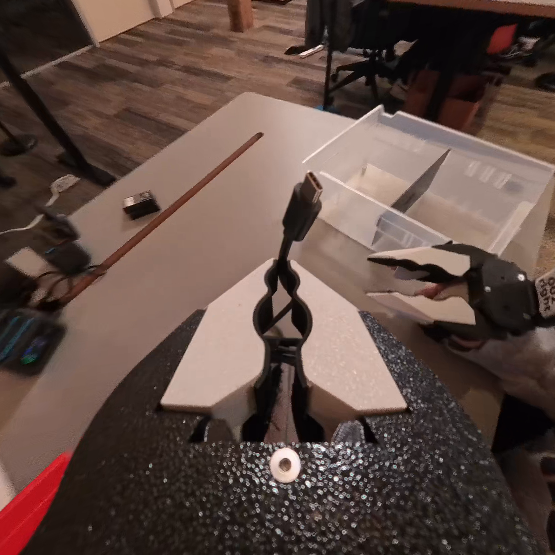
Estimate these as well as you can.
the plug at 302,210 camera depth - 10.9 cm.
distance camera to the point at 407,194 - 39.4 cm.
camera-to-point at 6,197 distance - 168.4 cm.
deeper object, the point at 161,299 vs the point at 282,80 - The point at 282,80.
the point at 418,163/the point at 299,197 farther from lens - The point at 418,163.
